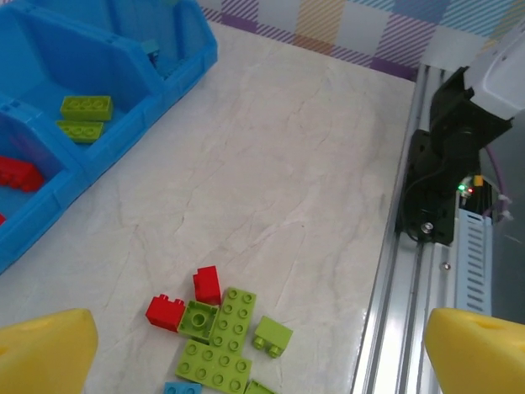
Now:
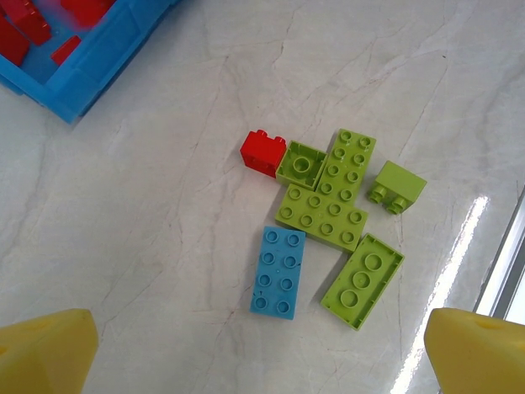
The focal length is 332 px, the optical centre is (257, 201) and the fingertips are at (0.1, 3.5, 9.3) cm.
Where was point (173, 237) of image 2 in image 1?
out of view
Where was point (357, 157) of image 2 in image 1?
[242, 311]
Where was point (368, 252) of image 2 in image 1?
out of view
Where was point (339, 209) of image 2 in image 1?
[228, 360]
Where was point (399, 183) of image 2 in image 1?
[272, 335]
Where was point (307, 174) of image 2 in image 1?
[204, 327]
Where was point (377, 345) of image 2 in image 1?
out of view
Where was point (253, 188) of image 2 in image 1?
[157, 343]
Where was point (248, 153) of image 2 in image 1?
[152, 316]
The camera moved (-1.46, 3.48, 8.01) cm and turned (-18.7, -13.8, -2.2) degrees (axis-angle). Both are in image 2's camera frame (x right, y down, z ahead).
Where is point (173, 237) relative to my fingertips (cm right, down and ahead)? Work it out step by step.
Same point in image 1: out of view, so can't triangulate
Depth by eye ≈ 27.6 cm
Right of the camera = (x - centre x) * depth / focal length = (173 - 257) * 27.6 / 332 = -7.0 cm
Down from the camera = (y - centre y) * depth / focal length = (237 - 201) * 27.6 / 332 = 3.0 cm
From the fingertips = (right, down, depth) - fingertips = (-7.0, 3.0, 27.6) - (0.1, 3.5, 9.3) = (-7.1, -0.5, 18.3) cm
If I closed now, would that point be between the fingertips? no
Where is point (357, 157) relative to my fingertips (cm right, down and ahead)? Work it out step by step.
Same point in image 1: (242, 311)
Lens distortion: small
With the camera's turn undone = (242, 311) rotated by (18.7, 13.8, 2.2) degrees = (320, 200)
Shift in y = 200 - 157 = 43 px
Pixels from centre = 200 - 201 = -1 px
Depth = (focal length * move down - pixels from centre * move ahead) / shift = (332 * 3.48 - (-1) * 8.01) / 43 = (1155.36 - (-8.01)) / 43 = 1163.37 / 43 = 27.1 cm
Right of the camera = (x - centre x) * depth / focal length = (357 - 257) * 27.1 / 332 = 8.2 cm
Down from the camera = (y - centre y) * depth / focal length = (157 - 201) * 27.1 / 332 = -3.6 cm
From the fingertips = (right, down, depth) - fingertips = (8.2, -3.6, 27.1) - (0.1, 3.5, 9.3) = (8.1, -7.1, 17.8) cm
If I closed now, would that point be between the fingertips? no
